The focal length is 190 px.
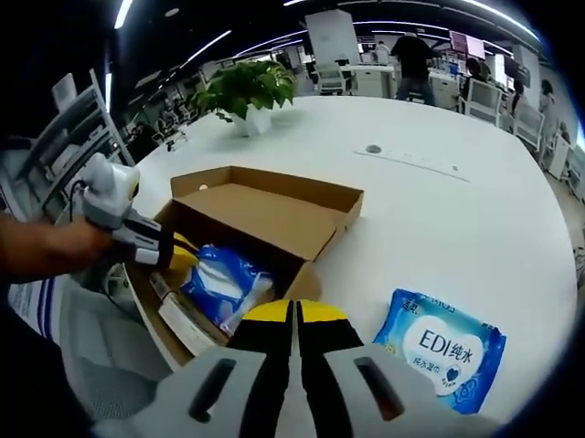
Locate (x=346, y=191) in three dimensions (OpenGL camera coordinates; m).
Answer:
(0.082, 0.038, -0.284)

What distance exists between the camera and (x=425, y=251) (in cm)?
22.3

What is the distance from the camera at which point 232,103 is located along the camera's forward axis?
521 millimetres

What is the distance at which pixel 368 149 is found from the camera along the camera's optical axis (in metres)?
0.43

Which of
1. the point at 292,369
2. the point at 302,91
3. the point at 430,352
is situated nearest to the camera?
the point at 430,352

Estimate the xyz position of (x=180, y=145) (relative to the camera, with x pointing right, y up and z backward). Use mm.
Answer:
(-686, 430, -971)

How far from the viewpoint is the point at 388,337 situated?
0.14m

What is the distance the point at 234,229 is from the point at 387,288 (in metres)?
0.20

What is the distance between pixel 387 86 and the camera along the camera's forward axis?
2.29m

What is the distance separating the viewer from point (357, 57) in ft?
11.64

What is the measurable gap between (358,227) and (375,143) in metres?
0.29

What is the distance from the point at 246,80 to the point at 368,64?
5.12m

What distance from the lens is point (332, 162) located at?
1.388 feet

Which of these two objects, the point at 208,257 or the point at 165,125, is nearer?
the point at 208,257

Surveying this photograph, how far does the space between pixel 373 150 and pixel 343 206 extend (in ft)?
0.77

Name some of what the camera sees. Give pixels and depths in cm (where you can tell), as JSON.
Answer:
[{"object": "lid", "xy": [275, 205], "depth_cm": 29.8}, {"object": "pack", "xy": [224, 278], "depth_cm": 22.3}, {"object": "person", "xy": [413, 59]}, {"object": "white tabletop", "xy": [439, 210], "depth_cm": 26.1}, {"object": "box", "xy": [302, 274], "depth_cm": 15.8}]

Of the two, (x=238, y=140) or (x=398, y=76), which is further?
(x=398, y=76)

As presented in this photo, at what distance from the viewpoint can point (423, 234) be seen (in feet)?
0.79
